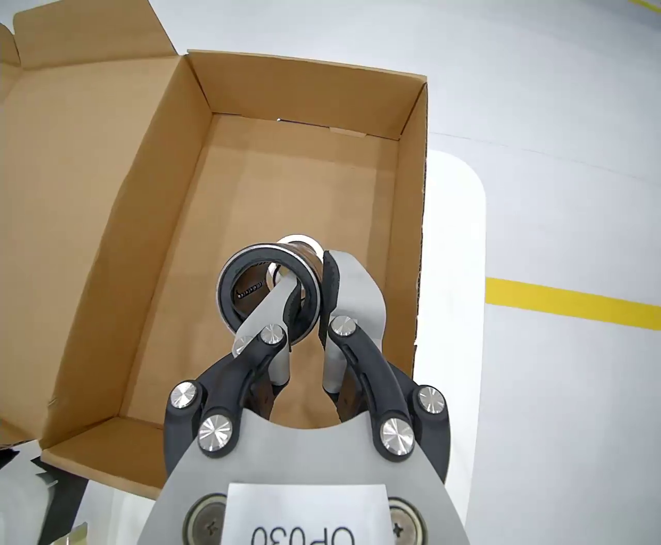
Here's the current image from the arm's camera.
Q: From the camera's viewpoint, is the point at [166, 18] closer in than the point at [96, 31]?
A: no
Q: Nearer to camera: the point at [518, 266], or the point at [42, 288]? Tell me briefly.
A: The point at [42, 288], by the look of it.
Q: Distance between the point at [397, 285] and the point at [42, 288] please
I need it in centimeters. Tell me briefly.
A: roughly 24.6 cm
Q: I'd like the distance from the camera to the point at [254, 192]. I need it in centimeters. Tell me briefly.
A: Roughly 24.3 cm.
